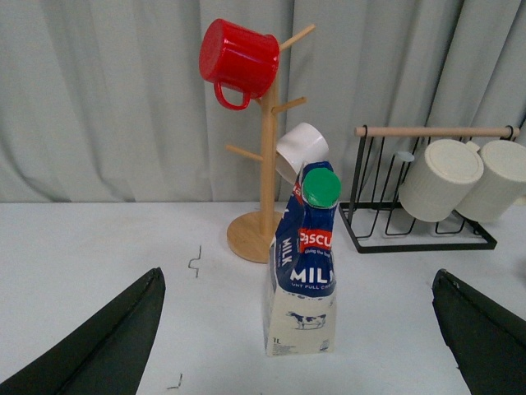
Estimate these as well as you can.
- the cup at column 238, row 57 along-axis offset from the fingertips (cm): 29.8
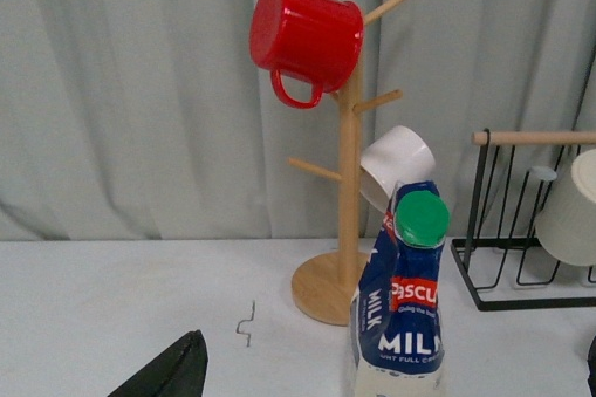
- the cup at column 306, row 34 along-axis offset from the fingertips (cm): 29.9
